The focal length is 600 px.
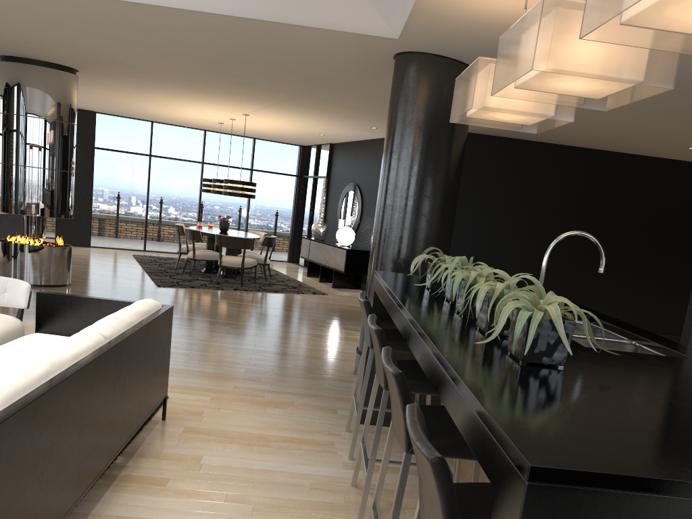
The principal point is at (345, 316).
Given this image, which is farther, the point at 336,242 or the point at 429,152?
the point at 336,242

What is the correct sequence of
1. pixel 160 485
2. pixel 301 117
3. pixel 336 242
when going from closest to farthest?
1. pixel 160 485
2. pixel 301 117
3. pixel 336 242

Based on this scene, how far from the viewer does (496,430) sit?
1.23 metres

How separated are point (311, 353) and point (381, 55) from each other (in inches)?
110

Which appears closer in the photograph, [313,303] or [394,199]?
[394,199]

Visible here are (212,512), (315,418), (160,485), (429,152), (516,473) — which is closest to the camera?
(516,473)

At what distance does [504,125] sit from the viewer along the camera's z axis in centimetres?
362

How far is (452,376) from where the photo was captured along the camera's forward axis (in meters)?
1.64

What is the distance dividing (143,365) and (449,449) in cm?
183

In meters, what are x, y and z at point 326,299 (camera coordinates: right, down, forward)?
(-0.31, -0.28, 9.50)

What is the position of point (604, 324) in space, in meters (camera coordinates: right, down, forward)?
(1.28, 0.04, 2.95)

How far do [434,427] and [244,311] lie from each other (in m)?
5.74

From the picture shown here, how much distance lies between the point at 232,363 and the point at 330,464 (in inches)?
81.9

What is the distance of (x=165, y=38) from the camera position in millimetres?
5275

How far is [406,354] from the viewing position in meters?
4.08

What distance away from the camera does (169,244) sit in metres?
13.2

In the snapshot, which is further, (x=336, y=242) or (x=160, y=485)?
(x=336, y=242)

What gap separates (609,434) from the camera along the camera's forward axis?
1.25 meters

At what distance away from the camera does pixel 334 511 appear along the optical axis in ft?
9.61

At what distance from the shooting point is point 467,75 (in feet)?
10.7

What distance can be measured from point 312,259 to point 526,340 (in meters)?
10.0

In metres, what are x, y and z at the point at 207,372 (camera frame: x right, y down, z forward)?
(-1.14, 0.46, 4.91)

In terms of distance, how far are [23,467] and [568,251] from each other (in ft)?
27.8
